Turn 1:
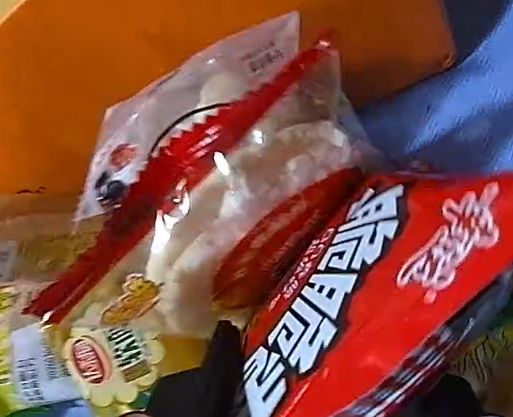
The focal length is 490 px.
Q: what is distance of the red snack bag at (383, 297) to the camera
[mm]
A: 76
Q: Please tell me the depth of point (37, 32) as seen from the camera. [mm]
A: 120
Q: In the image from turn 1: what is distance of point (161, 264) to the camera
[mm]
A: 101
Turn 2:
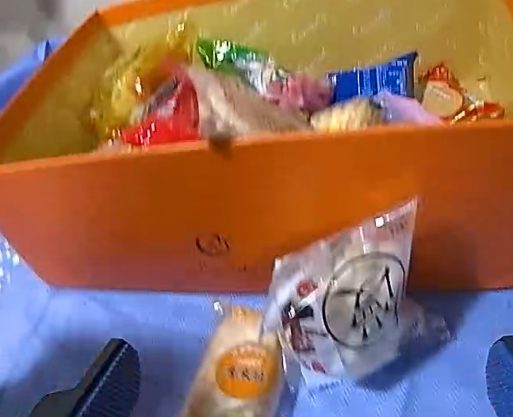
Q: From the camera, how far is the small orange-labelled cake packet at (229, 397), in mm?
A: 223
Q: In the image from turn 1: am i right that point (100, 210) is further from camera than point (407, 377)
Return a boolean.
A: True
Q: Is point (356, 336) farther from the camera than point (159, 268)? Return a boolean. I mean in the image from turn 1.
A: False
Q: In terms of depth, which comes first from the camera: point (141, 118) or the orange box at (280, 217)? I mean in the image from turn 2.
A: orange box at (280, 217)
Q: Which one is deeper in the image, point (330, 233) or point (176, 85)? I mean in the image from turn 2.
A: point (176, 85)
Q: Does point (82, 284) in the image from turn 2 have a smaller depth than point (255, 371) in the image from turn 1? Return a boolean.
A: False
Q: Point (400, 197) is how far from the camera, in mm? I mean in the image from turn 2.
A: 203
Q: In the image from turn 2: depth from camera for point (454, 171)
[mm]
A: 187
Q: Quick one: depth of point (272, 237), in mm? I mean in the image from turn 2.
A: 240
